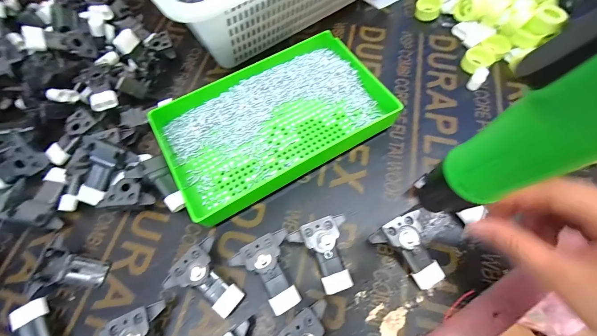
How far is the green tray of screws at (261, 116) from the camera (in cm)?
31.8
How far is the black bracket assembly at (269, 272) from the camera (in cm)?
25.4
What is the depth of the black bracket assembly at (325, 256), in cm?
26.0
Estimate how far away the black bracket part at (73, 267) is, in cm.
26.5
